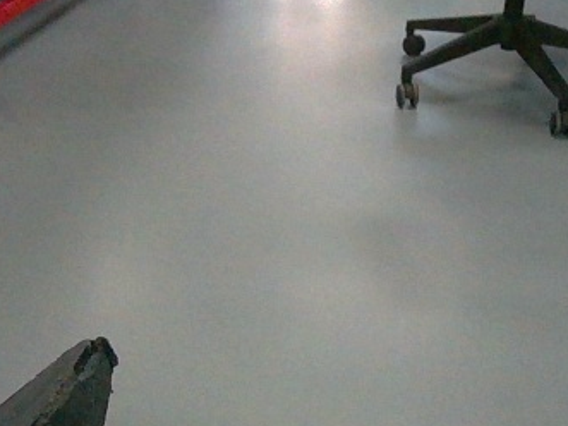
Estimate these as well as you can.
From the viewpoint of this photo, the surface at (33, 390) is 89 millimetres away.
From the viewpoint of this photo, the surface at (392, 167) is 1384 millimetres away.
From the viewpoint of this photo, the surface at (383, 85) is 1776 millimetres away.
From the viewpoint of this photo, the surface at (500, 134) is 1507 millimetres away.
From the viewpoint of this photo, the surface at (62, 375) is 91 millimetres away.
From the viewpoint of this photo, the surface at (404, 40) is 1972 millimetres away.
